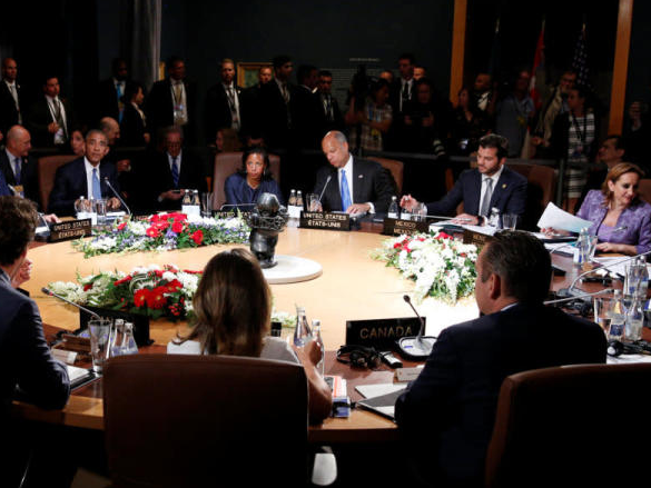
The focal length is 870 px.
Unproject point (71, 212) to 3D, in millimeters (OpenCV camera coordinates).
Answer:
(-1723, -212, 5816)

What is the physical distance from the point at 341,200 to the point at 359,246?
4.31 ft

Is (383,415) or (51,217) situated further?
(51,217)

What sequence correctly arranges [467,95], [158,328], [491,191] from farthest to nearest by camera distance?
[467,95], [491,191], [158,328]

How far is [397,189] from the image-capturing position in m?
6.19

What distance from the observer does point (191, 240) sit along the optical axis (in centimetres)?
460

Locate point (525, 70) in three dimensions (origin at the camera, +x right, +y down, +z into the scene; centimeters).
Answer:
(222, -194, 991)

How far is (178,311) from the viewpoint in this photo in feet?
10.6

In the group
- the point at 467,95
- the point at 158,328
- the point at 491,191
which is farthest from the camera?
the point at 467,95

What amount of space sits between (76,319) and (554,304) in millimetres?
1891

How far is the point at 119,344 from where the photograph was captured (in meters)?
2.72

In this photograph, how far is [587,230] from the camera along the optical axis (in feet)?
14.1

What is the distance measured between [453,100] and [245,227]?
5.12 m

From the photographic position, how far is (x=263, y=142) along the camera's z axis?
8.44 meters

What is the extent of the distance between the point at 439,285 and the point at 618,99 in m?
6.31

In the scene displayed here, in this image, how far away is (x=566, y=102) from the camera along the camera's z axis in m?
8.48

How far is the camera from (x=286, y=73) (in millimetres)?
8918

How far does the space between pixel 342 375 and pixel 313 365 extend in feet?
0.98

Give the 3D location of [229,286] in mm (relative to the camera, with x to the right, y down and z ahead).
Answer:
(-251, 111, 2269)

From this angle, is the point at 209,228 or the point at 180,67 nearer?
the point at 209,228

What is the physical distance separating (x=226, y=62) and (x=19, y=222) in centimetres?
662

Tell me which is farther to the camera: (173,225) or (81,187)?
(81,187)

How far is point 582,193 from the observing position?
7745 millimetres
